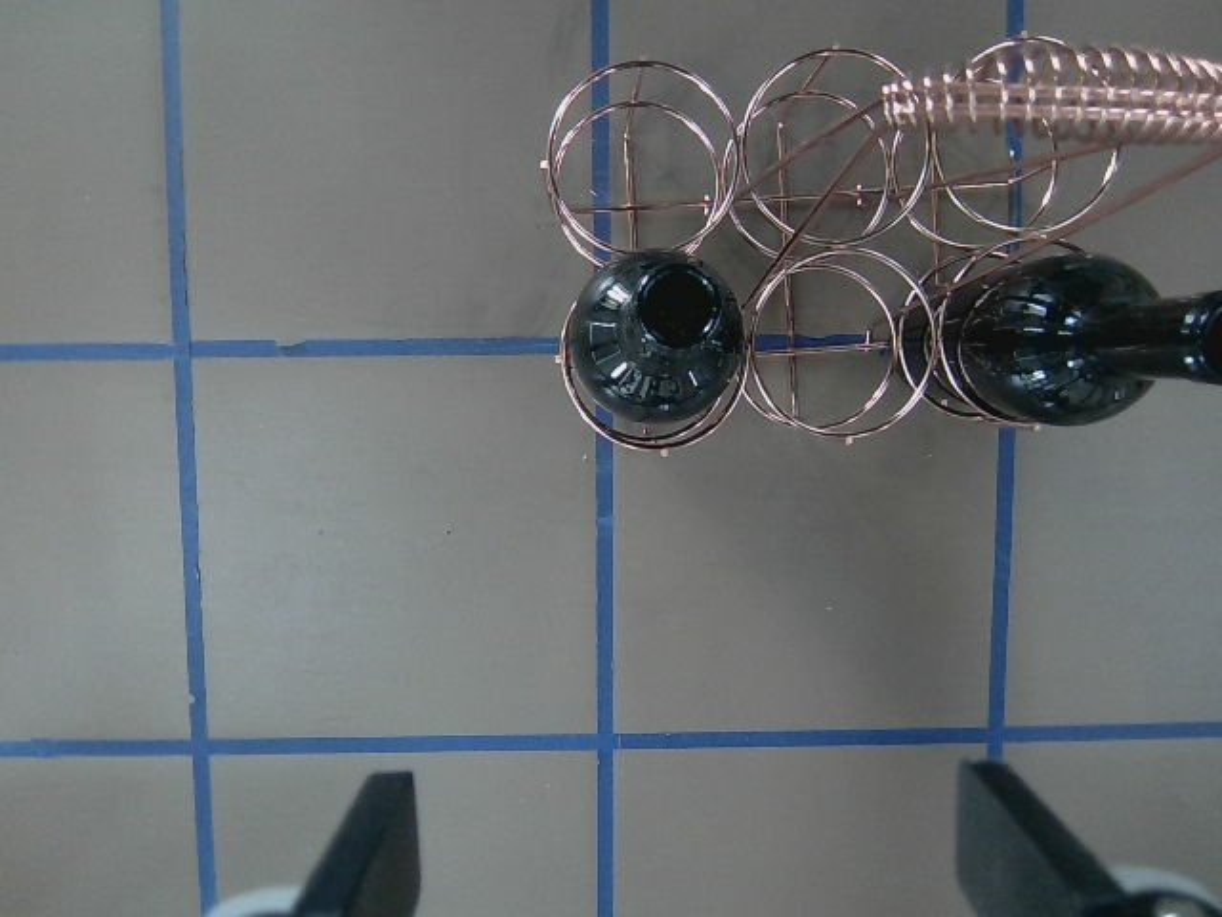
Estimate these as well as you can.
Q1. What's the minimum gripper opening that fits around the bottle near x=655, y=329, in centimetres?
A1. 7.2

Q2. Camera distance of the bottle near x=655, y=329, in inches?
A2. 10.3

